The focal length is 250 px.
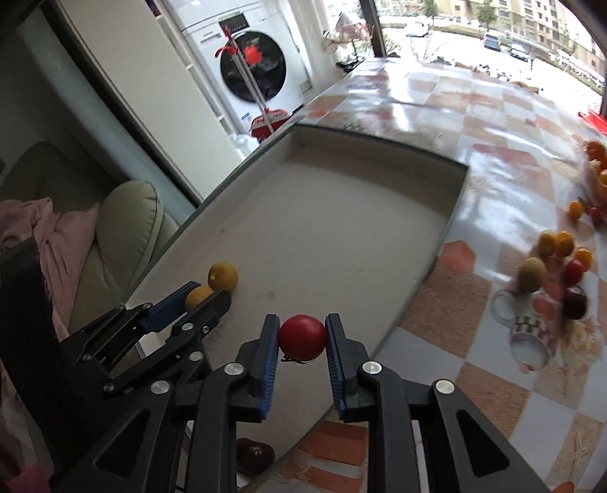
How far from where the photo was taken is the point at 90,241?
0.563m

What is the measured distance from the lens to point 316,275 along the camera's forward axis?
0.624 ft

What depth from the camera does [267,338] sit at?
0.097 meters

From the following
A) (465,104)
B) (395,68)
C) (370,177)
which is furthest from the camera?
(395,68)

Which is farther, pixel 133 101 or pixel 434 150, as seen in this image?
pixel 133 101

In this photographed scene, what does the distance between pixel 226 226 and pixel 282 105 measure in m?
1.519

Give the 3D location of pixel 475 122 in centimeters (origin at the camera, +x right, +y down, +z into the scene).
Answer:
(23.5, -17.5, 24.5)

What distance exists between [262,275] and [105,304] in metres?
0.561

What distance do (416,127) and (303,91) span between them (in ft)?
5.489

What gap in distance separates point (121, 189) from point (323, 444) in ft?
2.620

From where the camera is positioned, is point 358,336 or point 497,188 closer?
point 358,336

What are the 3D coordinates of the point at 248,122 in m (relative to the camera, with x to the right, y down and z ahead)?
(-0.317, -0.724, 1.271)

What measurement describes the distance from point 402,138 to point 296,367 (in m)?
0.269

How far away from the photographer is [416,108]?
0.954 ft

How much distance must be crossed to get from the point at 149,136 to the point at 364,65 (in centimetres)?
70.4

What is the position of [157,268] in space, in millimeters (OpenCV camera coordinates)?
(-148, 21, 217)

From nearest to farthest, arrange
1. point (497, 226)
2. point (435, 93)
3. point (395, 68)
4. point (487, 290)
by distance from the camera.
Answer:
point (487, 290)
point (497, 226)
point (435, 93)
point (395, 68)

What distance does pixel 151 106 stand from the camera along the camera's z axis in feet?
2.018

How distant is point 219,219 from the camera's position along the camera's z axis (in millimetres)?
254

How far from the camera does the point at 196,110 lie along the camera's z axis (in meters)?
0.757

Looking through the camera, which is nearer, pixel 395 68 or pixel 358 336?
pixel 358 336

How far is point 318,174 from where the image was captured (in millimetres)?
256

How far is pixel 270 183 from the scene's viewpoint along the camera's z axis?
0.887 feet
